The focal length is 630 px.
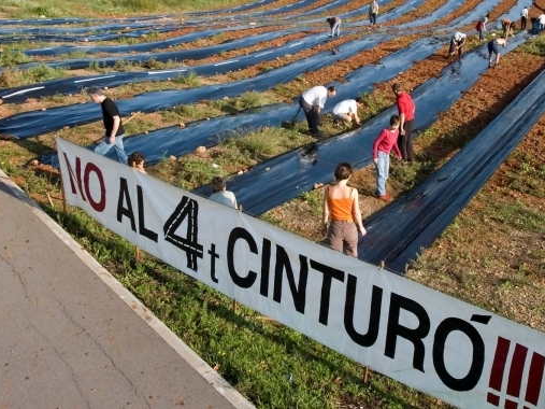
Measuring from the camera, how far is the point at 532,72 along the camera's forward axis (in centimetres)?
2111

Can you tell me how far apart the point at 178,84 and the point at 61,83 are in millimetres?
3090

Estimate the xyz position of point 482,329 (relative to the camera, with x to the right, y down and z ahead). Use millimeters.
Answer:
(1576, 941, 4738)

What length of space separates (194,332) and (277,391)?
1.29 metres

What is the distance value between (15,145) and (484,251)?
27.8 ft

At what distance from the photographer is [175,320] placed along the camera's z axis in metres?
6.84

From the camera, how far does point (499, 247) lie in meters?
9.19

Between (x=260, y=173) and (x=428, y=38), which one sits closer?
(x=260, y=173)

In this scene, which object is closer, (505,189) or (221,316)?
(221,316)

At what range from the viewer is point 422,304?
5010 millimetres

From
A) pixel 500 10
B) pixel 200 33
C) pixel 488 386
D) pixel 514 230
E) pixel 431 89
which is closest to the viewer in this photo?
pixel 488 386

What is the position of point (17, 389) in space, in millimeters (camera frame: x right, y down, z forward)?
(-2266, 1640, 5639)

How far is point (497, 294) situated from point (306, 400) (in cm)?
338

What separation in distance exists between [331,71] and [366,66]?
1.30 meters

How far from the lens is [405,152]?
12496mm

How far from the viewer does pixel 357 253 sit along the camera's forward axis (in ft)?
27.1

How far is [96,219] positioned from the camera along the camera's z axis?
8417 mm

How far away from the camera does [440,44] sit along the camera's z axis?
24981 mm

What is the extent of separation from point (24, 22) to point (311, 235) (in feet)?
74.5

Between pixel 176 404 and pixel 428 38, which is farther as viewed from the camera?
pixel 428 38

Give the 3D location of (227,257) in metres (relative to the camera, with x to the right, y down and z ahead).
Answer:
(-0.47, 0.55, 6.53)

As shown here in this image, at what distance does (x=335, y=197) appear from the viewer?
7.13 meters

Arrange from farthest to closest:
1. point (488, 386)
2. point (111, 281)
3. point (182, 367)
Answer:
point (111, 281)
point (182, 367)
point (488, 386)
